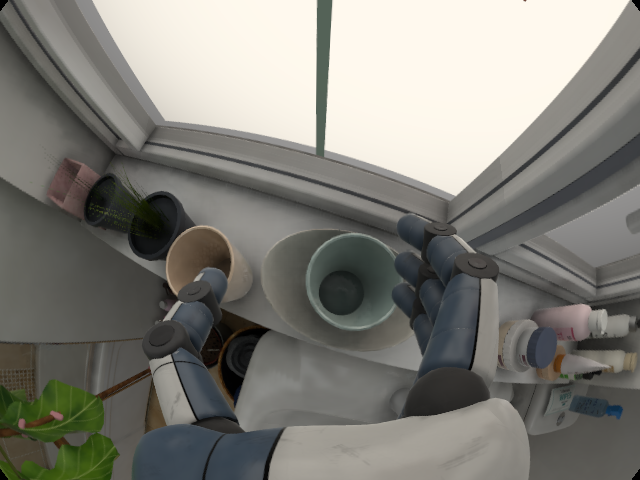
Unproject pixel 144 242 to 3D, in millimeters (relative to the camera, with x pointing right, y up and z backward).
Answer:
(-217, -3, -238)

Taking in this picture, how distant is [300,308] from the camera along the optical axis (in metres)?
0.26

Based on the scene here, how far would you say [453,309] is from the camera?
0.177 ft

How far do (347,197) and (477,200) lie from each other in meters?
0.16

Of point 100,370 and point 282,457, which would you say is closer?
point 282,457

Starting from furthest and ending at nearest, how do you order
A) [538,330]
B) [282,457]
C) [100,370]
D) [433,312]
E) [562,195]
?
[100,370] > [538,330] > [562,195] > [433,312] > [282,457]

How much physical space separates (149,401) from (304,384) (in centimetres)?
140.0

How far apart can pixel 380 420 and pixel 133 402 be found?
131.8cm

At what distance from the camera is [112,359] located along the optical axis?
2.093 ft

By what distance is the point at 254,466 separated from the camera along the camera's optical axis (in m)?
0.02

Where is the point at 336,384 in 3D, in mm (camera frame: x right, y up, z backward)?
(27, -236, -338)

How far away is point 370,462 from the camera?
21 millimetres

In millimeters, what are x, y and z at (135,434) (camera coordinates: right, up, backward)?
(-1081, -1139, -739)

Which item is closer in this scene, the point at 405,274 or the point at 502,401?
the point at 502,401

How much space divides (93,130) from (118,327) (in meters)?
0.68

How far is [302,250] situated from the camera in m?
0.27

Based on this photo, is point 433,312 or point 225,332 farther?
point 225,332

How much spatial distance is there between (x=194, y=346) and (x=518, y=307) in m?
0.45

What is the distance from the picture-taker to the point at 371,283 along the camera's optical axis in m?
0.25

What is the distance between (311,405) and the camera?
1.071 ft

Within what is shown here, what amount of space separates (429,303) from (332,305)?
0.596 feet

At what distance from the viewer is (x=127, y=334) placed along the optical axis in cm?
64.3

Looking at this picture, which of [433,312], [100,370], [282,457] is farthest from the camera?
[100,370]
